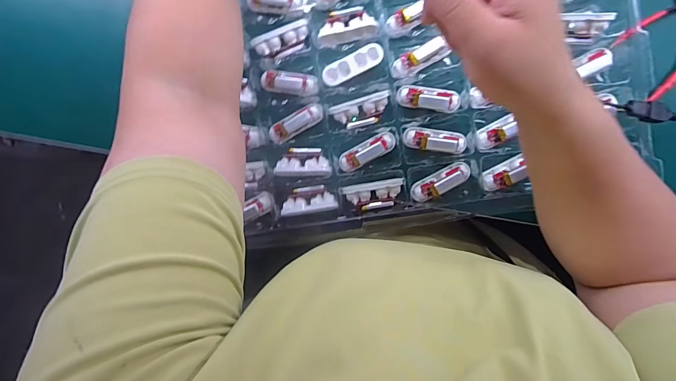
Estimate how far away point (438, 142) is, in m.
0.371
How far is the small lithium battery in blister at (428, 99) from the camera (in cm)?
37.7
